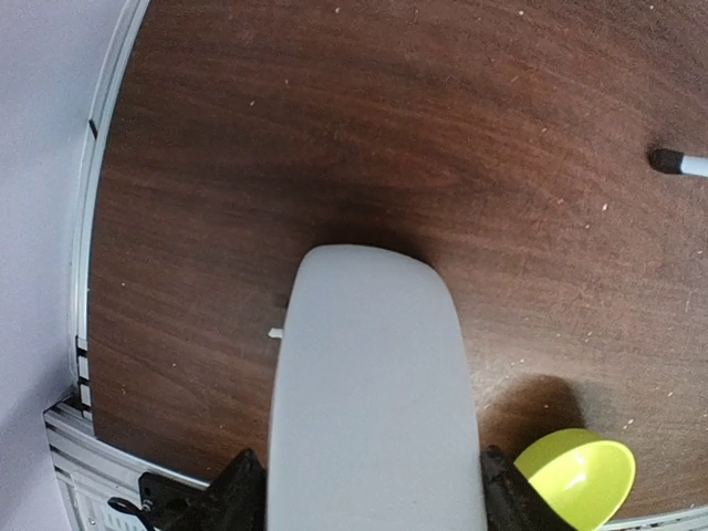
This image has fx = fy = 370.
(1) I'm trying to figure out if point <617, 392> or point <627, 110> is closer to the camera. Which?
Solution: point <627, 110>
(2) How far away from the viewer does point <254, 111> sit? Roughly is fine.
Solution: 22 cm
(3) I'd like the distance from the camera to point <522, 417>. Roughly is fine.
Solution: 25 cm
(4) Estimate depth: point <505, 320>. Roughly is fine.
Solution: 24 cm
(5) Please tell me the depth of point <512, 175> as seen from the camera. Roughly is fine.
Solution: 22 cm
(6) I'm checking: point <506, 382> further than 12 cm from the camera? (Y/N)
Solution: Y
